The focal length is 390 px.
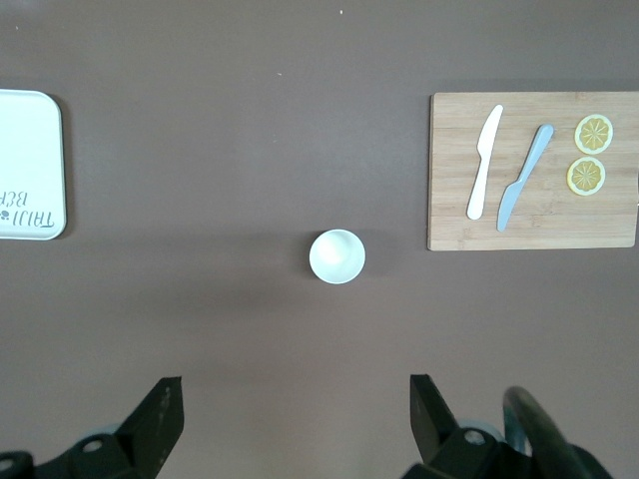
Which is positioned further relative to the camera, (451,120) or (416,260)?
(416,260)

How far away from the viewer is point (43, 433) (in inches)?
25.27

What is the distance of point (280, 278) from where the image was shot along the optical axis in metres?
0.619

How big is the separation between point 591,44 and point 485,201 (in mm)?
284

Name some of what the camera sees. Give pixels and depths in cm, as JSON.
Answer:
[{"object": "wooden cutting board", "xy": [528, 169], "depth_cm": 59.0}]

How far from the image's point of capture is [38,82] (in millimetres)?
567

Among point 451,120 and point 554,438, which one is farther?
point 451,120

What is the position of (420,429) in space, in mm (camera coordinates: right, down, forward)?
(34, 65, 131)

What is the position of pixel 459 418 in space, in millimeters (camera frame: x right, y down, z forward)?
(238, 306, 661)

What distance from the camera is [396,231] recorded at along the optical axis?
0.614 metres

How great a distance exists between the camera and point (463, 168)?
59.1 cm

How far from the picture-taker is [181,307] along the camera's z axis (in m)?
0.620

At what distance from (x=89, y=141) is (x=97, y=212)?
10.7 centimetres

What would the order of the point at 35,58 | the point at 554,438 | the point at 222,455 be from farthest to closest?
the point at 222,455, the point at 35,58, the point at 554,438

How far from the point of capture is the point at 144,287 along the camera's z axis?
0.614 m

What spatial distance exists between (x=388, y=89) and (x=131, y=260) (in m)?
0.481

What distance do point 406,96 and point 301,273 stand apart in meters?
0.319

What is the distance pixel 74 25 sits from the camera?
558 mm
